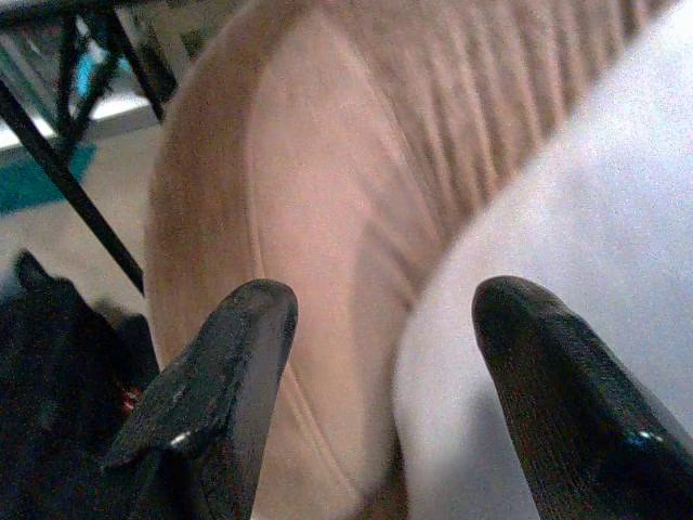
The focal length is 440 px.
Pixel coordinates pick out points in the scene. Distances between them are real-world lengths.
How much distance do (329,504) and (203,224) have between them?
0.20 meters

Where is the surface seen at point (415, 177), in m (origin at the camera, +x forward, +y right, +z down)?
(0.444, 0.065, -0.084)

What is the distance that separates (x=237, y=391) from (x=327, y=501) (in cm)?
25.9

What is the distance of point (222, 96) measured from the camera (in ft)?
1.08

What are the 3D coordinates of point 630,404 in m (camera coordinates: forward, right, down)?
(0.061, 0.038, 0.020)

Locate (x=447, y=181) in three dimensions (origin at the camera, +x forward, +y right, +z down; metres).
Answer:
(0.462, 0.101, -0.083)

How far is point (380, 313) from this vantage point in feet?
1.18

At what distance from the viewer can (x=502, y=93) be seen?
460 millimetres

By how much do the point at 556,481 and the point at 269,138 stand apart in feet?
0.99

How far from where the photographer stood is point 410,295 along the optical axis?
41.8cm

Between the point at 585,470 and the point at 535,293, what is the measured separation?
0.04m

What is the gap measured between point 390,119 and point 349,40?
80 millimetres

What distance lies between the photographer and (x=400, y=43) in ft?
1.39

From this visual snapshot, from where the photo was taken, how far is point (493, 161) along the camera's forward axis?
18.74 inches

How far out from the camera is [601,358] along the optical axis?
68mm

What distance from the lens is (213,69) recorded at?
1.108 ft

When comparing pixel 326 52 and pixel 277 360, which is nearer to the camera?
pixel 277 360

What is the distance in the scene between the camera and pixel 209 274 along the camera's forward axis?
27.8 cm

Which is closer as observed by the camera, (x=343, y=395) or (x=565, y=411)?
(x=565, y=411)

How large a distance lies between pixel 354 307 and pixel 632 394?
27.3cm

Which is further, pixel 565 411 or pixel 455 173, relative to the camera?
pixel 455 173

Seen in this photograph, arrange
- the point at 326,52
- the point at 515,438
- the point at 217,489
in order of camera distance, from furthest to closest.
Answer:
1. the point at 326,52
2. the point at 515,438
3. the point at 217,489

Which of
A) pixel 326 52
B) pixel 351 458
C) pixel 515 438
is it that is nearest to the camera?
pixel 515 438
